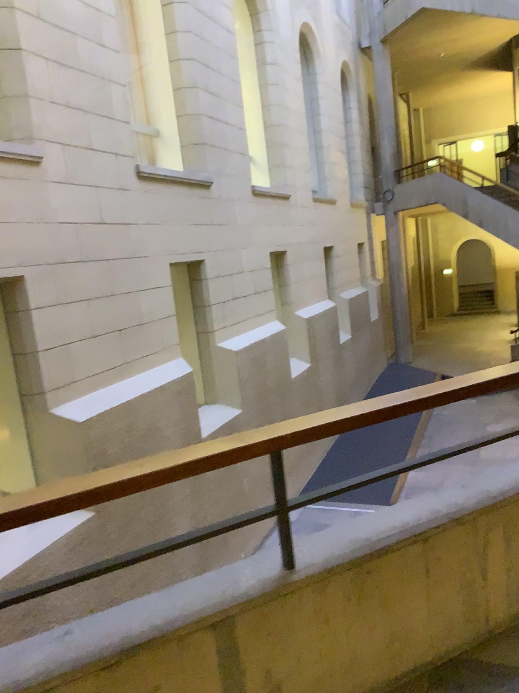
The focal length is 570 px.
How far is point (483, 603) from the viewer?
2061mm

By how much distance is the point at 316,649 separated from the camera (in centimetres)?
176

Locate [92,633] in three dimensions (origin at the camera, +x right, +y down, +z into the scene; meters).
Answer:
(-0.45, 0.80, 1.57)

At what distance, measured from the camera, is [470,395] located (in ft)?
6.50

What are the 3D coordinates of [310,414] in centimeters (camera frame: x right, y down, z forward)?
(17, 24, 182)

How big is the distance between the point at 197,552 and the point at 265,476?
31 cm

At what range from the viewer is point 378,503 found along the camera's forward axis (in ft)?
6.66

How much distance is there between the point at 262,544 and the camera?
1.83 meters

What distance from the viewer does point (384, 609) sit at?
6.11 ft

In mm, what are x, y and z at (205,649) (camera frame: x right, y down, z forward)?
(-147, 864, 1599)

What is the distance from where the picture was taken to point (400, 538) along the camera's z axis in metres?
1.89

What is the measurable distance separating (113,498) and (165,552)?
0.84ft

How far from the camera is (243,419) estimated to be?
6.00ft

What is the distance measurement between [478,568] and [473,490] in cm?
27

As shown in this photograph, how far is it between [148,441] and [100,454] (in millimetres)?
143

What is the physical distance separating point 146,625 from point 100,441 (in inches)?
20.5

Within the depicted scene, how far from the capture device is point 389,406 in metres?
1.87

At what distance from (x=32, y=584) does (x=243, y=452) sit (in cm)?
63
